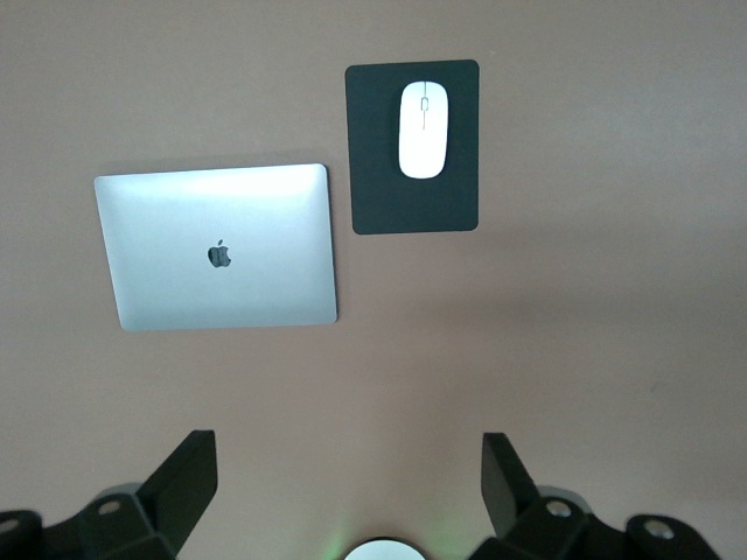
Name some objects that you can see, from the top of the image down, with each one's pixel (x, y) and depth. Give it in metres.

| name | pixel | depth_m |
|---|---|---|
| white computer mouse | [424, 110] | 0.543 |
| black mouse pad | [384, 200] | 0.590 |
| silver laptop | [245, 246] | 0.601 |

